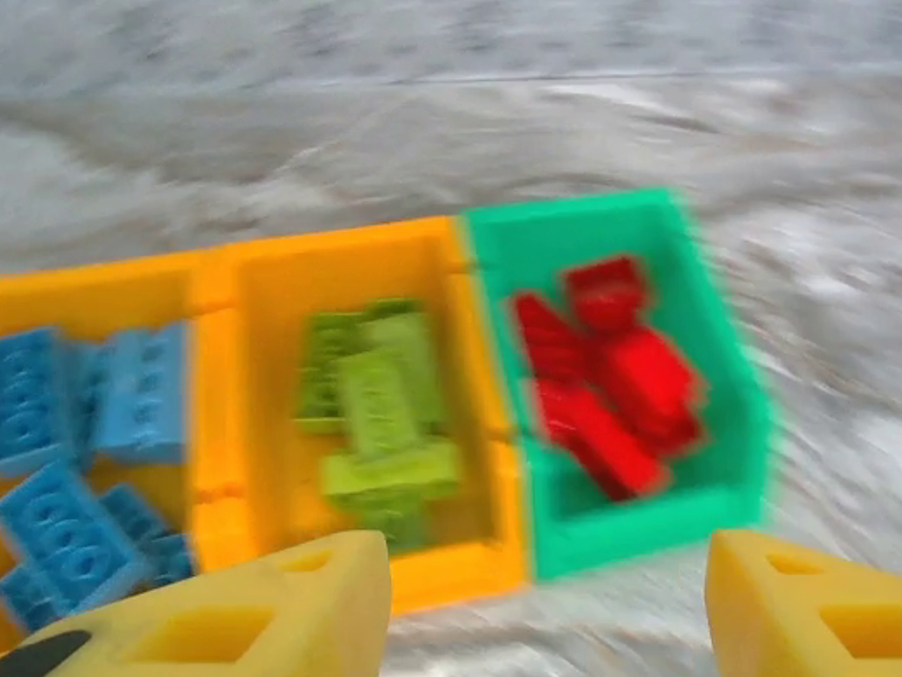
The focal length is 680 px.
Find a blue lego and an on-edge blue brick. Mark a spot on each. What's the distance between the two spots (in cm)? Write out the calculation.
Blue lego: at (141, 419), depth ≈ 31.8 cm
On-edge blue brick: at (122, 501), depth ≈ 31.5 cm
Offset in the image plane ≈ 3.9 cm
Depth offset = 31.8 - 31.5 = 0.3 cm
Total distance = √(offset in the image plane² + depth offset²) = √(3.9² + 0.3²) = 3.9 cm
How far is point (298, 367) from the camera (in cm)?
37.6
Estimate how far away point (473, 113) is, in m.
0.50
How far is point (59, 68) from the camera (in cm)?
47.1
